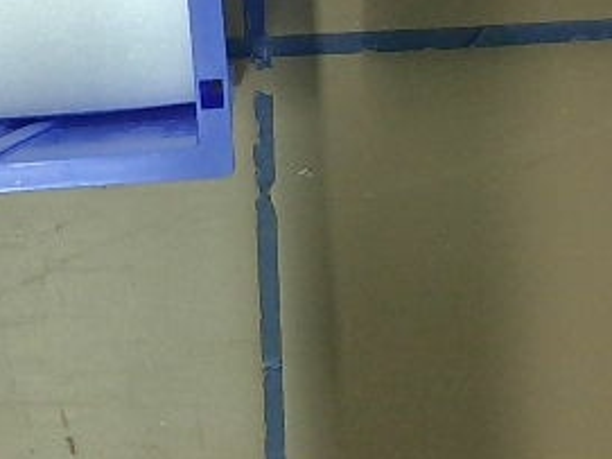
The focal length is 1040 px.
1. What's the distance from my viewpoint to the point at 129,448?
~20.9 inches.
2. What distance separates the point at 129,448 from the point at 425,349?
~6.1 inches.
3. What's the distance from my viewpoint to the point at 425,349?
~20.7 inches.
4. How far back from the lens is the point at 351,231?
~20.2 inches.
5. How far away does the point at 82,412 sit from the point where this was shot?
~20.7 inches.
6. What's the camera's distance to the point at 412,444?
~21.1 inches.
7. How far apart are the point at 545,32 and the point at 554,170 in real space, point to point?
~2.6 inches.
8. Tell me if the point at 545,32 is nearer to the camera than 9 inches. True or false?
False.
